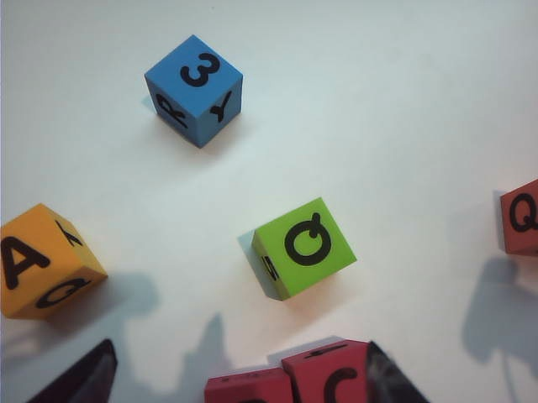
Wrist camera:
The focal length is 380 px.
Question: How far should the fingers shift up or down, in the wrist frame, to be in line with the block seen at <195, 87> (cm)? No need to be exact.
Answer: up: 2

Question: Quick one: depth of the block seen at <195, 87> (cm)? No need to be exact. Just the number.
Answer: 27

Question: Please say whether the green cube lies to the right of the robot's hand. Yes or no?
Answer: yes

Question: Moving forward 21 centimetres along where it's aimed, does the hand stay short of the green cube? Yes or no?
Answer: no

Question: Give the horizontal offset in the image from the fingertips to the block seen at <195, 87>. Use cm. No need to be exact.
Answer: left: 5

